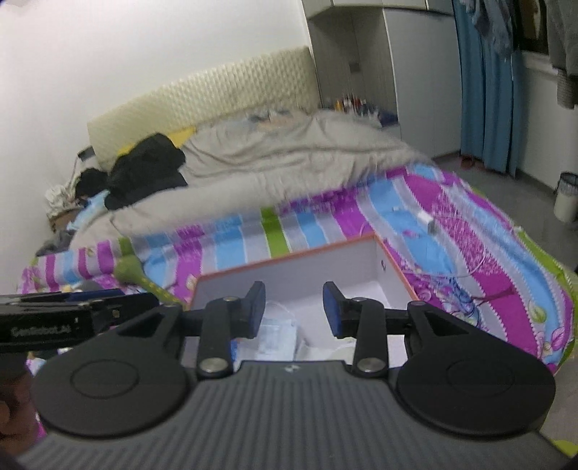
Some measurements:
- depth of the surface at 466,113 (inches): 69
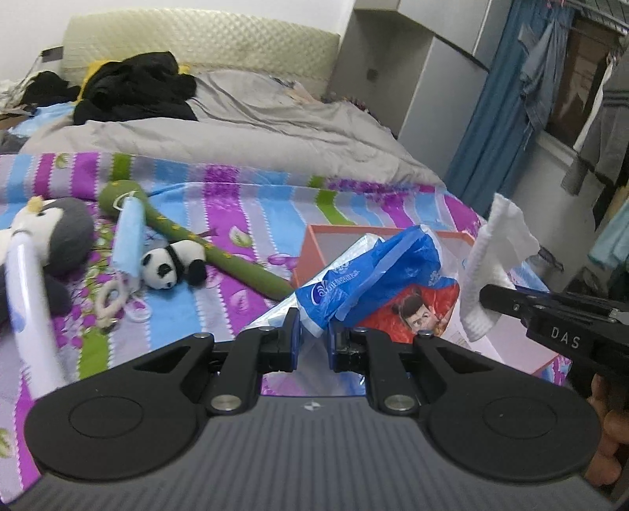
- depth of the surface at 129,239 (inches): 15
